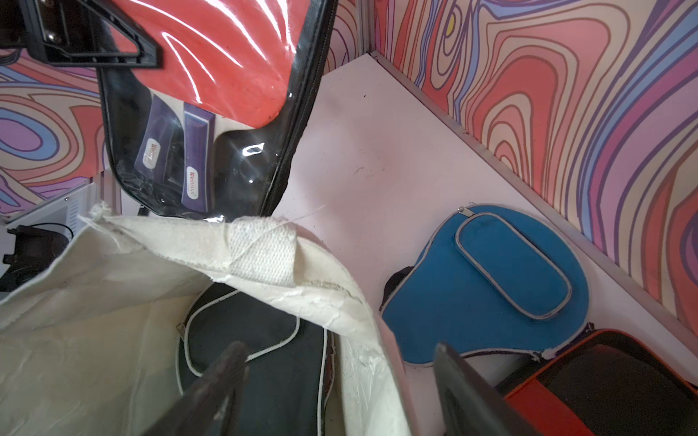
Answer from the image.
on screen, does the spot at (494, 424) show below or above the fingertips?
Below
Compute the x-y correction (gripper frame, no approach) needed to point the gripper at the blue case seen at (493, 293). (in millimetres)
Right 213 millimetres and down 149 millimetres
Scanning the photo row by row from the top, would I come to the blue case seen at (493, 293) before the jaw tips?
Yes
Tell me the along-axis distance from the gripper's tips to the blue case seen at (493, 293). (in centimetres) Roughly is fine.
20 centimetres
